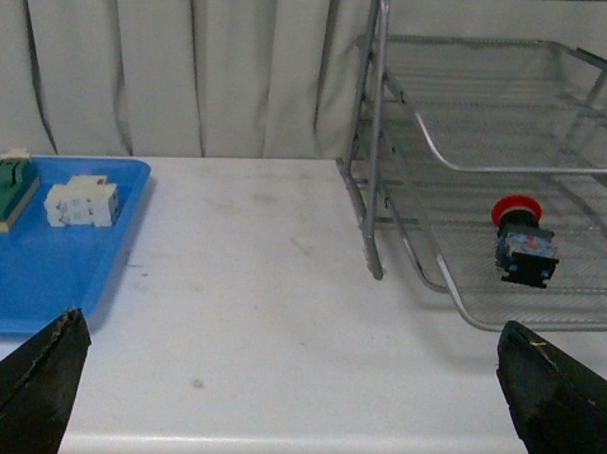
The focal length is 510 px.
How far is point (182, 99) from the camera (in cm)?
71.7
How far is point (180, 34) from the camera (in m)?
0.659
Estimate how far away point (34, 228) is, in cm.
60.3
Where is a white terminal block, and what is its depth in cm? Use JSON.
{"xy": [84, 201], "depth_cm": 59.0}
